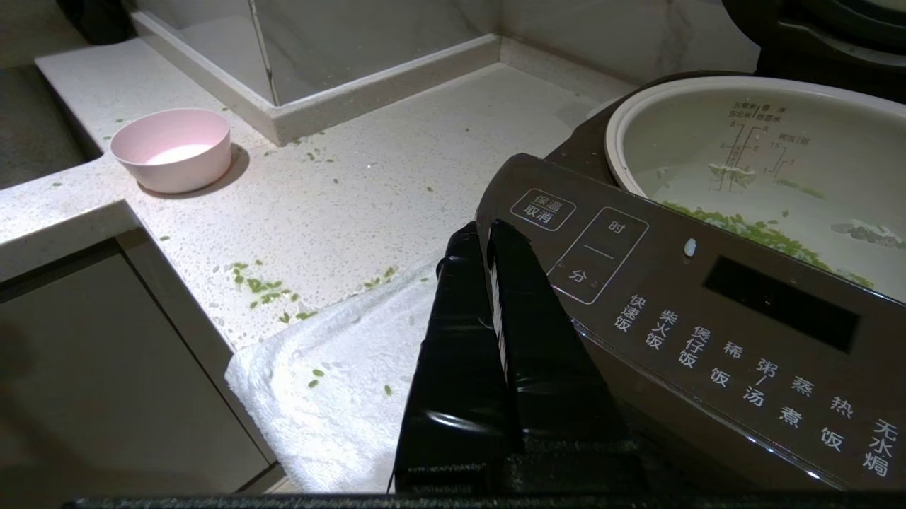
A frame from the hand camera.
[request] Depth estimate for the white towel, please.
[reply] Approx. 30.7 centimeters
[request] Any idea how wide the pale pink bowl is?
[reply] Approx. 11.8 centimeters
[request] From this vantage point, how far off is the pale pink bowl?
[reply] Approx. 53.3 centimeters
